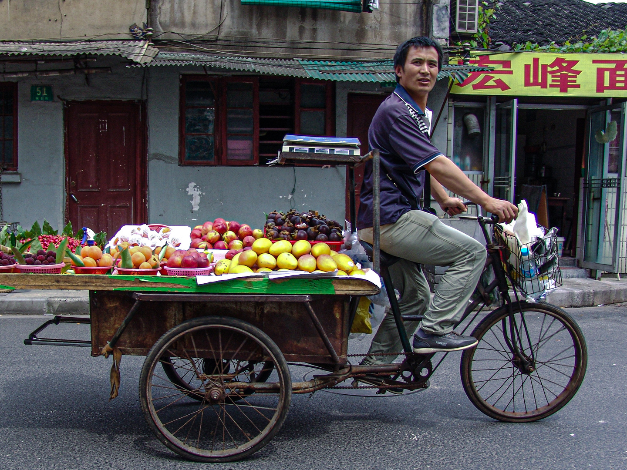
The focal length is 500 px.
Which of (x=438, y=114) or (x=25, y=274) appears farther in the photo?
(x=438, y=114)

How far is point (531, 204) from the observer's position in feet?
27.0

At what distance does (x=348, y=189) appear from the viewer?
8946 mm

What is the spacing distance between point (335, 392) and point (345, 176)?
18.6 ft

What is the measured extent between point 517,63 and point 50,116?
25.1 ft

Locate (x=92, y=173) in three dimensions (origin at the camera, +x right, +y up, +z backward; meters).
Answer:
(-3.72, 1.03, -8.46)

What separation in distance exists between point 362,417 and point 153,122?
670cm

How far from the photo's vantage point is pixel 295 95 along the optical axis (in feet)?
28.2

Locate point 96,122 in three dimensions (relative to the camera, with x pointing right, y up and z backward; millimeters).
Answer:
(-3638, 1894, -8433)

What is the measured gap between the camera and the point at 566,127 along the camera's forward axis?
33.7 feet

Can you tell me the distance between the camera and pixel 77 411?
125 inches

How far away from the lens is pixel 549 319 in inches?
119

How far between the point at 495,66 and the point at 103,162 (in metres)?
6.62

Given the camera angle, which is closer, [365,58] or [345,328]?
[345,328]

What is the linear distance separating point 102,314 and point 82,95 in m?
6.83

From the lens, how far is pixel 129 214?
8550 millimetres

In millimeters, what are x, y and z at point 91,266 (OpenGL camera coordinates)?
(-1169, -166, -2651)

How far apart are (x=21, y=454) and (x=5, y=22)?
8275 mm

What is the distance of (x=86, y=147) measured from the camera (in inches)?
333

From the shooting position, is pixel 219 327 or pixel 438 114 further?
pixel 438 114

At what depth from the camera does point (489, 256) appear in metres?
2.91
